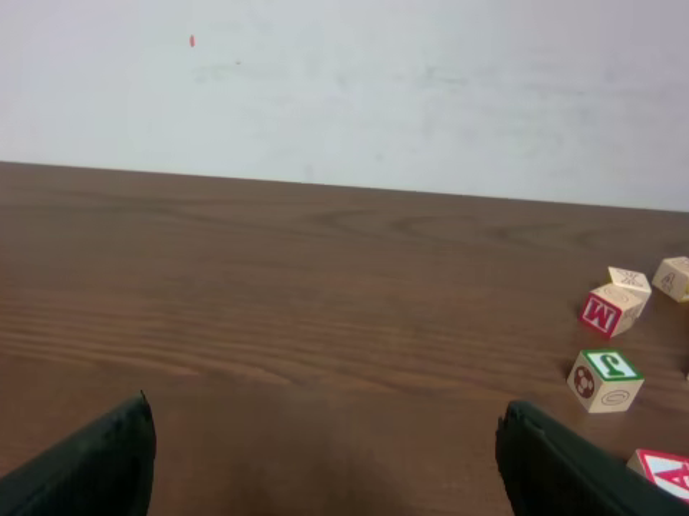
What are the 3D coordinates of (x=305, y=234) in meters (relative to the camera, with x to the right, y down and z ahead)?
(-0.042, -0.025, 0.495)

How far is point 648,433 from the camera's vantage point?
1.002 ft

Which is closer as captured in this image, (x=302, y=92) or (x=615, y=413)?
(x=615, y=413)

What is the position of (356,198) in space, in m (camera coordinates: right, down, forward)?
(0.015, -0.074, 0.582)

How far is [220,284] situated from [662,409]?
1.140 ft

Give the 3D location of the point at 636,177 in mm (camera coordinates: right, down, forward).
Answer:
(366, -102, 594)

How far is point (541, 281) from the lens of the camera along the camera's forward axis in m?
0.450

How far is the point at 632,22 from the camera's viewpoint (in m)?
0.509

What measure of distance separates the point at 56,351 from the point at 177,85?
35.8cm

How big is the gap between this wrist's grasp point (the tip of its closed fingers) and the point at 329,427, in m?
0.206

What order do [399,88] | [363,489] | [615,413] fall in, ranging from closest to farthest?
[363,489] → [615,413] → [399,88]

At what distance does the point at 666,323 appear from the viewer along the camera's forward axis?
410mm

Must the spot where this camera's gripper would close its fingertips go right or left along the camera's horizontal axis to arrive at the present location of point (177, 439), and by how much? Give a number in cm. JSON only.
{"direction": "left", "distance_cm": 9.5}

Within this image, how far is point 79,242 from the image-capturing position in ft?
1.474

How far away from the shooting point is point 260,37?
525mm

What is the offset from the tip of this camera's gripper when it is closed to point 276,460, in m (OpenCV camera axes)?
(-0.035, 0.083, 0.171)

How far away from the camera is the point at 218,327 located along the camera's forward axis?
1.178ft

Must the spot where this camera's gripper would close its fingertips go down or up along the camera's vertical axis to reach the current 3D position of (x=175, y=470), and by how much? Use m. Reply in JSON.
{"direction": "down", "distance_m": 0.085}

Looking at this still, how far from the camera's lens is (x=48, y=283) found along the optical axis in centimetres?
39.1

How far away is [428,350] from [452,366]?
0.073ft

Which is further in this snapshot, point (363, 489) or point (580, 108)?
point (580, 108)

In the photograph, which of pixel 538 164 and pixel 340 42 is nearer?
pixel 340 42

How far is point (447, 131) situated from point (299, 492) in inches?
17.81

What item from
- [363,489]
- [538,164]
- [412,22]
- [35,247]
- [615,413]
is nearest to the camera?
[363,489]

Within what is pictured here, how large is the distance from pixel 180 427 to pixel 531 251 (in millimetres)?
385

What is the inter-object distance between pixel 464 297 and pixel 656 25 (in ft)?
1.242

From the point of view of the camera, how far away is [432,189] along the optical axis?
611 mm
